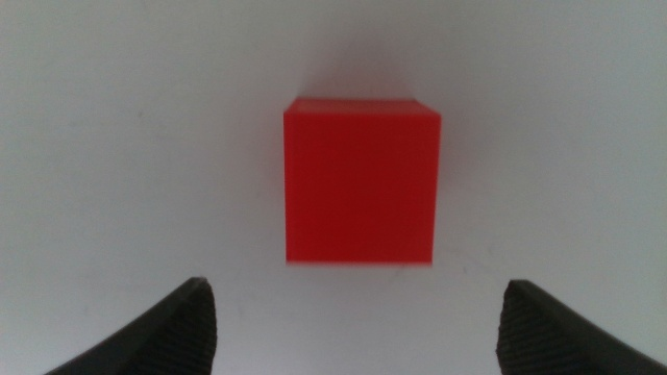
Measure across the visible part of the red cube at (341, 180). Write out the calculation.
True size ≈ 5.0 cm
Endpoints: (285, 179), (437, 183)
Apparent size = √((437 - 285)² + (183 - 179)²) = 152 px
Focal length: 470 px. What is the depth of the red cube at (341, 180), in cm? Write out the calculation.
Depth = focal length · true size / apparent size = 470 · 5.0 / 152 = 15.5 cm
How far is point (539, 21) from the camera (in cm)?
18.5
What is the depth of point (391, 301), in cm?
21.5
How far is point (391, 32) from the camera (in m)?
0.185
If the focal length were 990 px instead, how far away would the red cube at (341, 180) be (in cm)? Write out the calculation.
Depth = focal length · true size / apparent size = 990 · 5.0 / 152 = 32.6 cm
